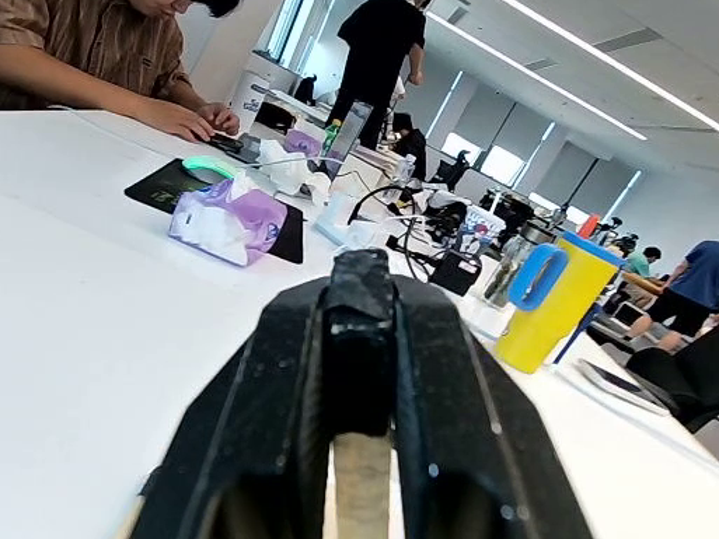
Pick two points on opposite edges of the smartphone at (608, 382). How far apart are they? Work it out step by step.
Physical span ≈ 17.5 cm
Edge pixels: (578, 368), (666, 408)
Span in the image = √((666 - 578)² + (408 - 368)²) = 97 px
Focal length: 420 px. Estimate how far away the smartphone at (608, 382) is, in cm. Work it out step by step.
Depth = focal length × physical span / span in the image = 420 × 17.5 / 97 = 75.8 cm
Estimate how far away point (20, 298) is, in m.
0.29
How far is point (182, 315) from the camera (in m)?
0.36
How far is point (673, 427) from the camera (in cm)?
70.5
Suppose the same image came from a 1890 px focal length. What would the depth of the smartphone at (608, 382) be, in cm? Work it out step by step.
Depth = focal length × physical span / span in the image = 1890 × 17.5 / 97 = 341.0 cm
